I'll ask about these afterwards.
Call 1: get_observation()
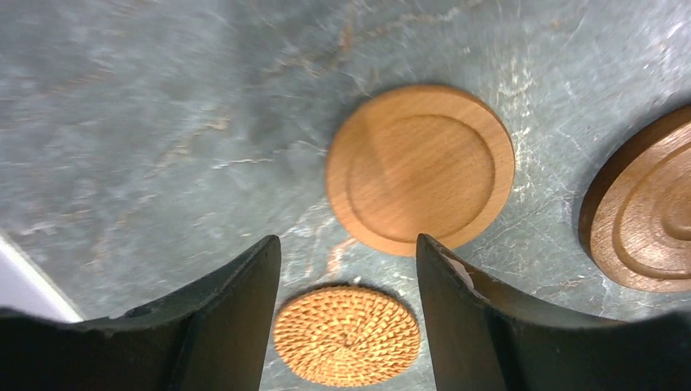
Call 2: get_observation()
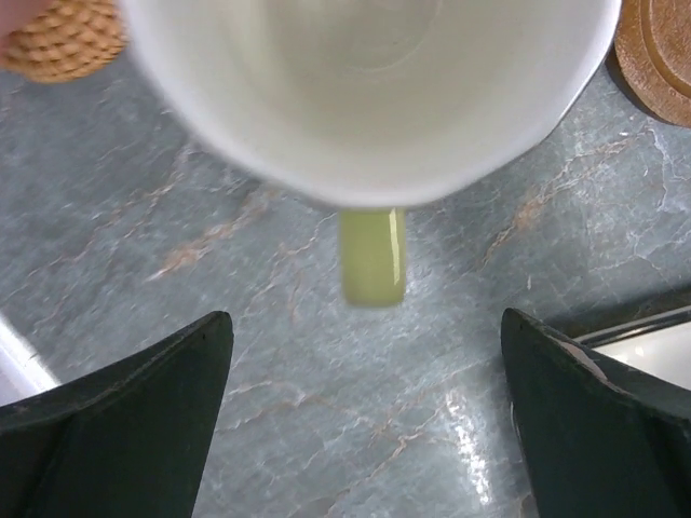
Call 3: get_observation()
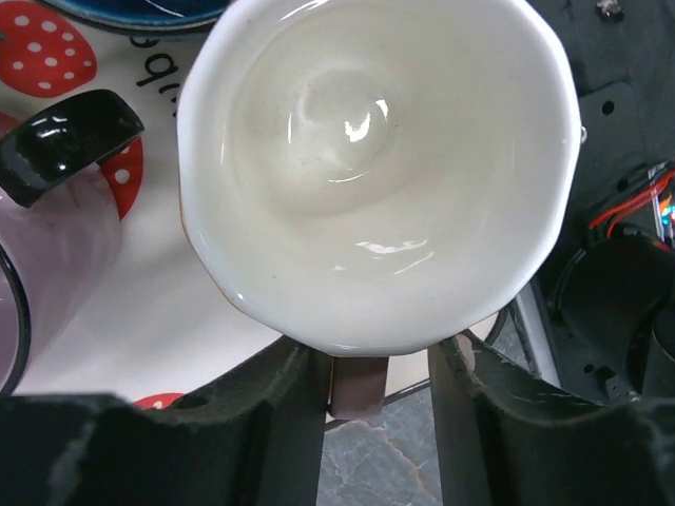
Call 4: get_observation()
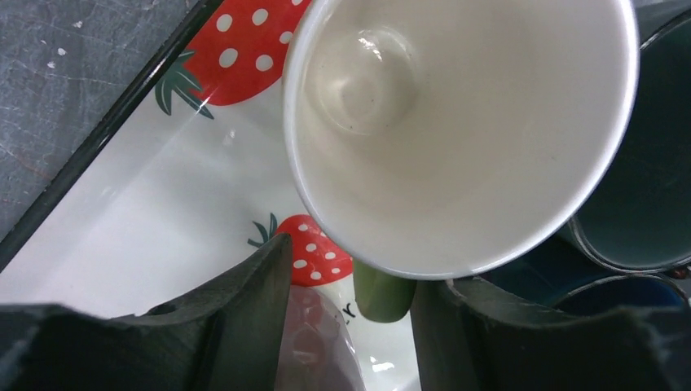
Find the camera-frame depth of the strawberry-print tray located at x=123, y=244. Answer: The camera is 176 mm from the strawberry-print tray located at x=123, y=244.
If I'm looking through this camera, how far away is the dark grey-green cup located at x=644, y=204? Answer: Close to 148 mm.
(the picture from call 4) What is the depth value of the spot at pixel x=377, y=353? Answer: About 237 mm from the camera.
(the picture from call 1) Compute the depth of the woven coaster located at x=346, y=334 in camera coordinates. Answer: Somewhere near 227 mm.
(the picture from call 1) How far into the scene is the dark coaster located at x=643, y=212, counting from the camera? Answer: About 171 mm from the camera.
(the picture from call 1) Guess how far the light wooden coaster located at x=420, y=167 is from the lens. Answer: Close to 163 mm.
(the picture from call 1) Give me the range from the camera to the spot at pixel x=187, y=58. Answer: Roughly 147 mm.
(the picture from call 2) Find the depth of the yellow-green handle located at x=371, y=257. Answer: Close to 106 mm.
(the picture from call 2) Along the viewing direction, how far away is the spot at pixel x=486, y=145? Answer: Roughly 86 mm.
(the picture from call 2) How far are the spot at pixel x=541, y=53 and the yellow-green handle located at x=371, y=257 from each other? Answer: Straight line: 53 mm.
